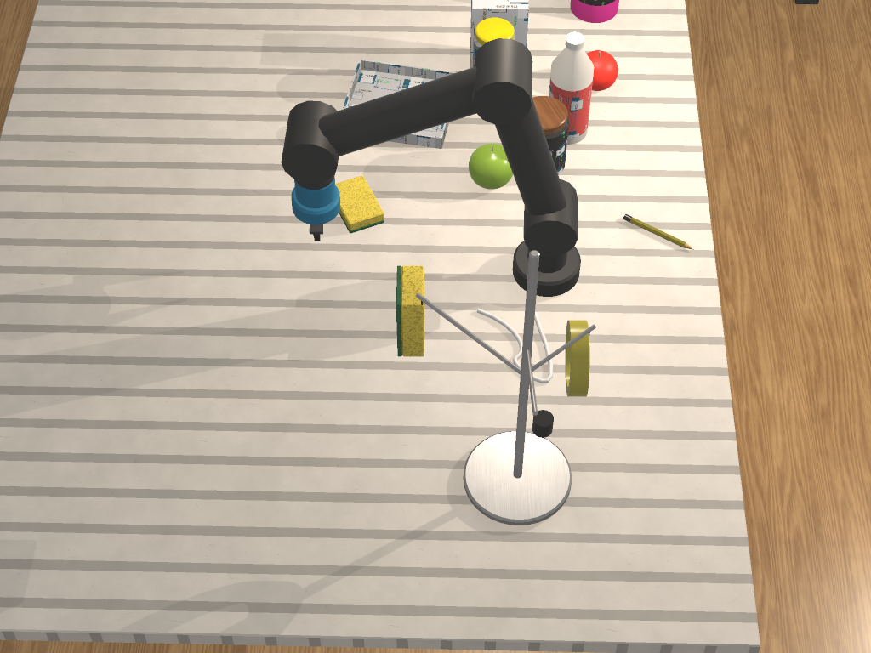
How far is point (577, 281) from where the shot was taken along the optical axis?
7.908ft

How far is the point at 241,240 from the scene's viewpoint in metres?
2.470

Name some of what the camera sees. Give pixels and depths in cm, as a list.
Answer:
- cap (543, 423): 180.8 cm

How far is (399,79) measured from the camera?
2697mm

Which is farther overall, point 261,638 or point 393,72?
point 393,72

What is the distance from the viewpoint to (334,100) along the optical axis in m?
2.669

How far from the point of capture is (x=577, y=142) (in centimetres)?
260.4

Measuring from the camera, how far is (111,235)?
2477 mm

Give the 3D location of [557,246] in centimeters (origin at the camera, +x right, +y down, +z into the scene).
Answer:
(18.3, -12.1, 231.1)

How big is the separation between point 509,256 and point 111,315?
2.064 ft

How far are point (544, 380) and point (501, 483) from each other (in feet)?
0.649

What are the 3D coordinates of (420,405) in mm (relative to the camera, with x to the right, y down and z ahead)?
(-22, 117, 2269)

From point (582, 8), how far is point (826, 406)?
94.8 centimetres

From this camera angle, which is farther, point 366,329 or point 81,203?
point 81,203

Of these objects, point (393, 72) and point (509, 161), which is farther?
point (393, 72)

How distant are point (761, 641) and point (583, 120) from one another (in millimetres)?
990

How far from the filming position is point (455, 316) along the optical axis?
7.785ft

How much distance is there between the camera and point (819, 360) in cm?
315.5
